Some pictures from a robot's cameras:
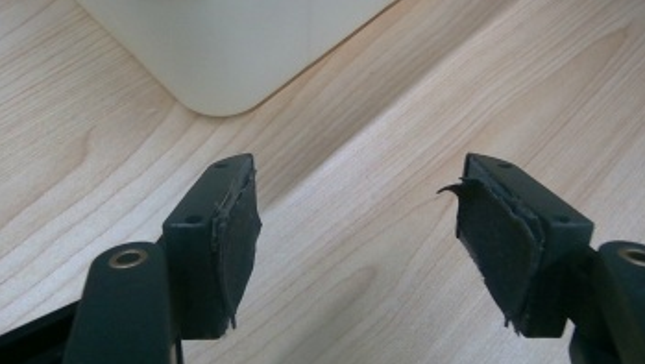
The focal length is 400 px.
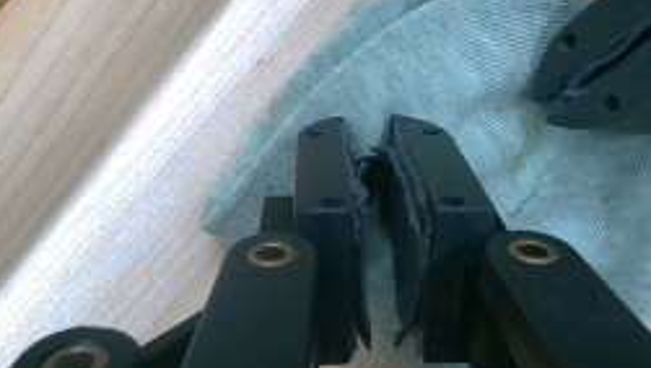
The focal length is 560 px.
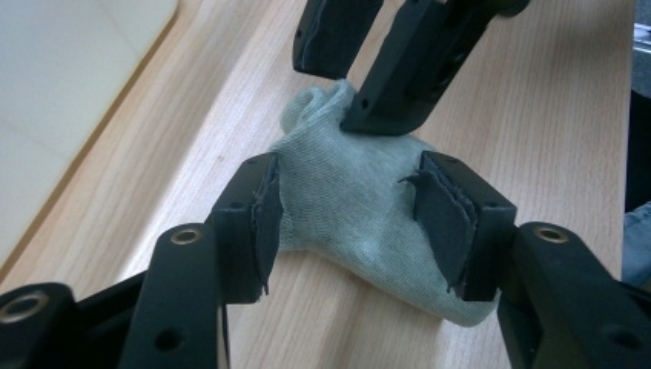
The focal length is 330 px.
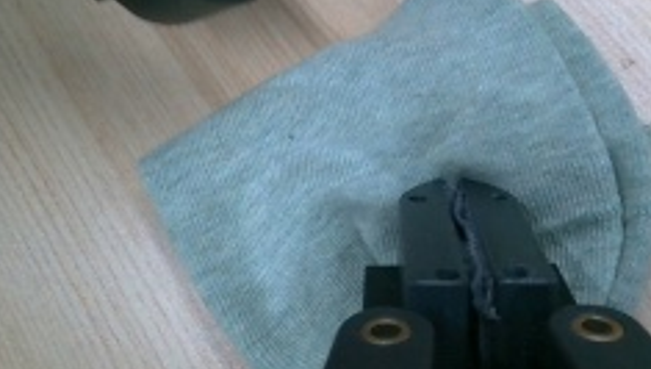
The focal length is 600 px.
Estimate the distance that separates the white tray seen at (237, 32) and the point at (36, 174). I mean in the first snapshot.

I get 11.2 cm.

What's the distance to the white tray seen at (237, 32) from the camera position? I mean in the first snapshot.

Roughly 14.0 cm.

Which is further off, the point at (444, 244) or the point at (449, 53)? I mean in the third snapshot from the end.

Probably the point at (449, 53).

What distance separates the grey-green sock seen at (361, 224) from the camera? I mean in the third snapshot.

Somewhere near 9.9 cm.

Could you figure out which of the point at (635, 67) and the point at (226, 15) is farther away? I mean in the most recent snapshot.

Looks like the point at (226, 15).

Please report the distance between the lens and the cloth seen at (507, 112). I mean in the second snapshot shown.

Close to 10.4 cm.

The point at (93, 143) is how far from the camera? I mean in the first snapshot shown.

Maybe 18.2 cm.

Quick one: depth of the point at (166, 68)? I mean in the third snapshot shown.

Around 16.4 cm.

